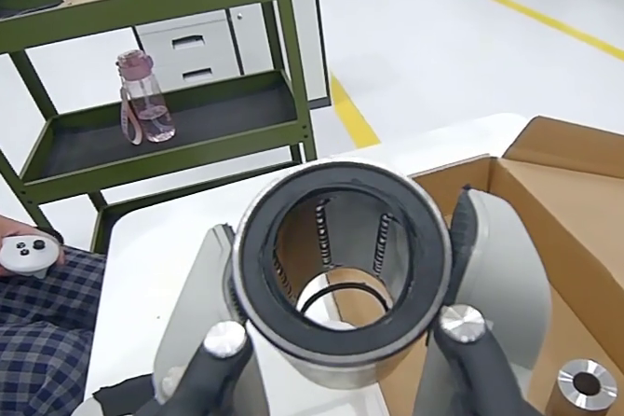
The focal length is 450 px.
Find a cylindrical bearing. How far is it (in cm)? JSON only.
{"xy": [583, 389], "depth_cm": 31.1}
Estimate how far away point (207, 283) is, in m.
0.105
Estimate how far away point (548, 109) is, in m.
1.844
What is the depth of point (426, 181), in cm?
47.4
